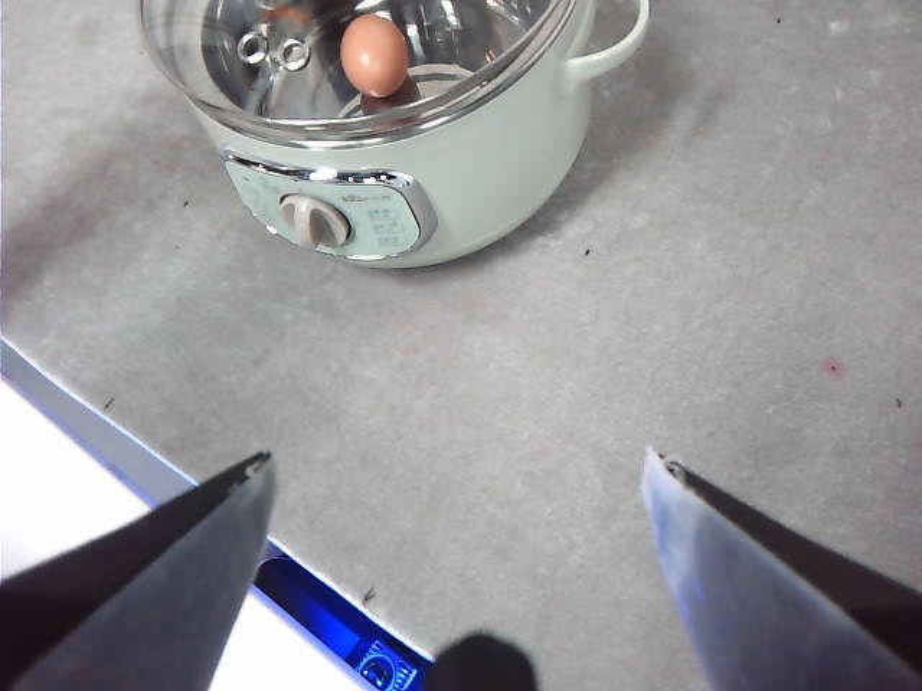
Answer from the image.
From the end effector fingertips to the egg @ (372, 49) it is 13.5 inches.
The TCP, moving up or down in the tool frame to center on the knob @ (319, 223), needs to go 0.2 inches up.
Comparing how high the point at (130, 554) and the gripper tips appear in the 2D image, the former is lower.
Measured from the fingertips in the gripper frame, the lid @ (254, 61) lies 5.3 inches to the left, 3.5 inches up and 12.7 inches forward.
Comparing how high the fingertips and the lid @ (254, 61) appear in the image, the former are lower.
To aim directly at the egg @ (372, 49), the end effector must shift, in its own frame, up.
